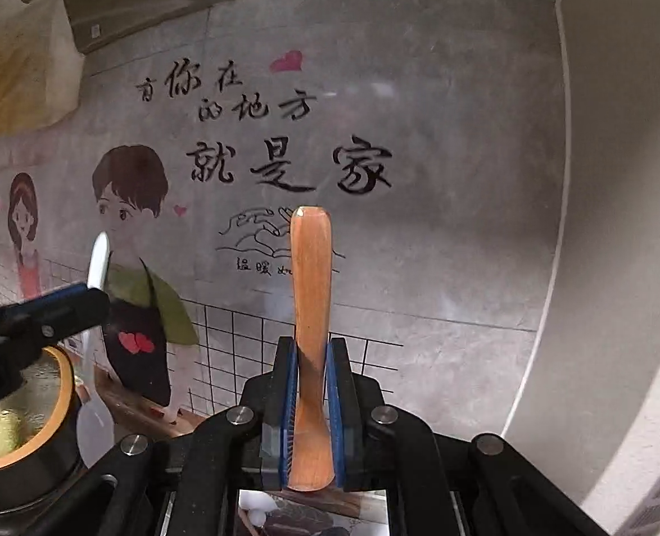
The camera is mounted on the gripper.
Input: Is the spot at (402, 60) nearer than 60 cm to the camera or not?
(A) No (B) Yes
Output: B
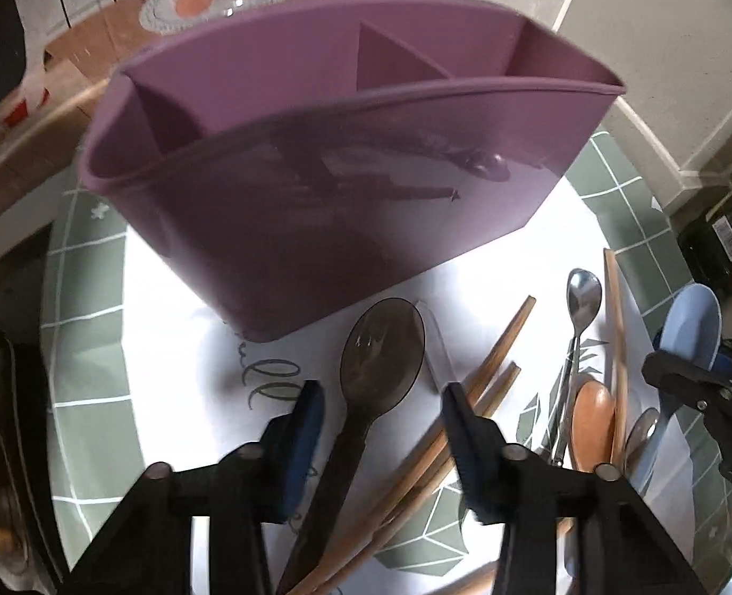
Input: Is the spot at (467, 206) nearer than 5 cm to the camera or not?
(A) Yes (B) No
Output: B
